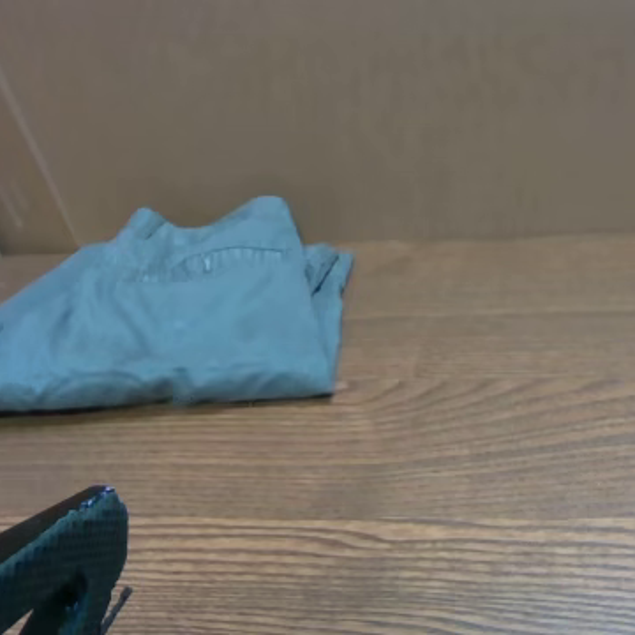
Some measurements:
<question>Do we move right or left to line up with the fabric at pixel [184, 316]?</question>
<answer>left</answer>
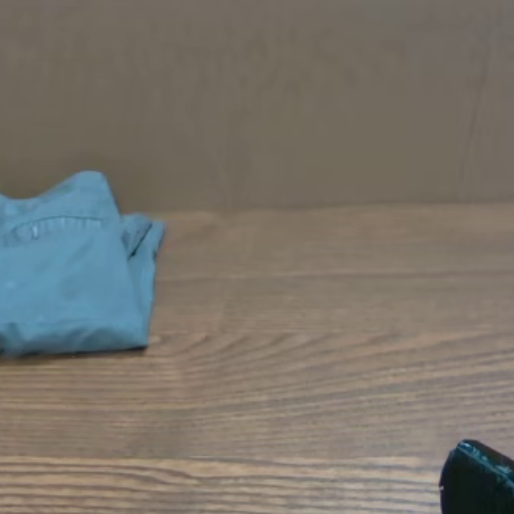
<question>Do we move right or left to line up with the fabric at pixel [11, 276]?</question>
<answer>left</answer>
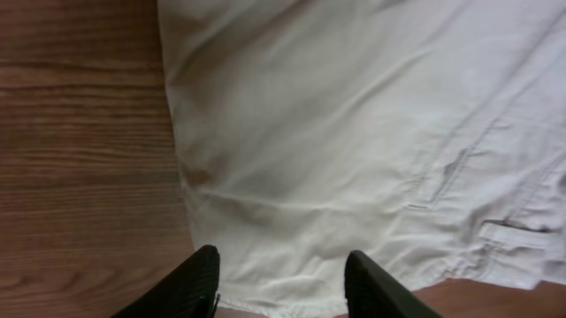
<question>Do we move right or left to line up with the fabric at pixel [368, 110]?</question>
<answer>right</answer>
